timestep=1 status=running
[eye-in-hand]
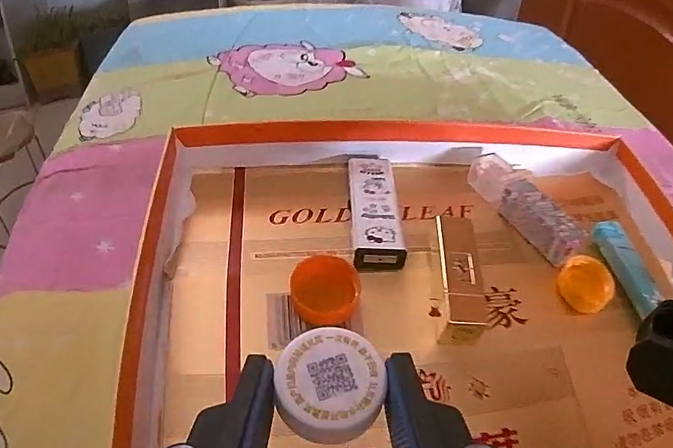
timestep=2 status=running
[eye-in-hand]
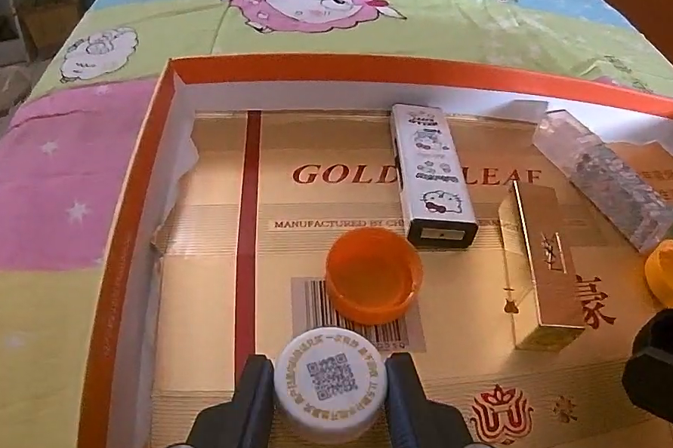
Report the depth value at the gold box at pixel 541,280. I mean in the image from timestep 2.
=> Roughly 13.7 cm from the viewpoint.
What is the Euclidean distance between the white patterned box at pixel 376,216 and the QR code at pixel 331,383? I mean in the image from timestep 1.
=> I get 12.7 cm.
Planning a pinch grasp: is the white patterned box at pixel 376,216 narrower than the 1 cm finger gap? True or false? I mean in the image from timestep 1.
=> false
